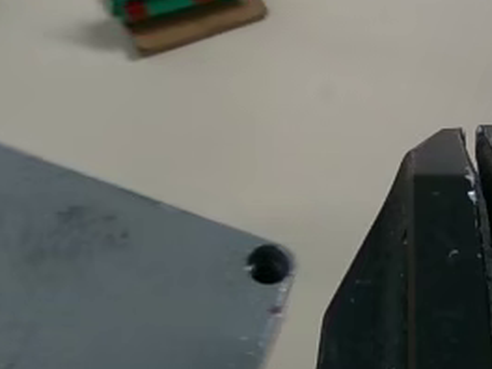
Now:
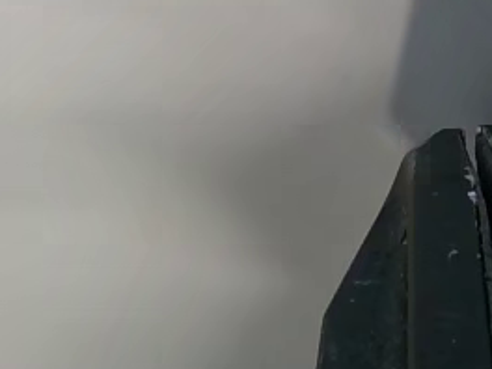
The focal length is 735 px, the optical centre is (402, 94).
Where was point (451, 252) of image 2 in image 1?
on the gripper
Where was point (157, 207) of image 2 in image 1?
out of view
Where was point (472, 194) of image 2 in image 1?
on the gripper
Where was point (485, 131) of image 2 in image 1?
on the gripper
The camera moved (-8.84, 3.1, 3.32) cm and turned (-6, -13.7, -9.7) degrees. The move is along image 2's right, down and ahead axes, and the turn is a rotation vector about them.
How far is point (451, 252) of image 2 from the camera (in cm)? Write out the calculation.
Match in image 1: it moves with the camera, so can't triangulate
Estimated depth ~ 6.6 cm
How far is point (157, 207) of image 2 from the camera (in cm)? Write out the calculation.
Match in image 1: out of view, so can't triangulate
Estimated depth ~ 11.3 cm
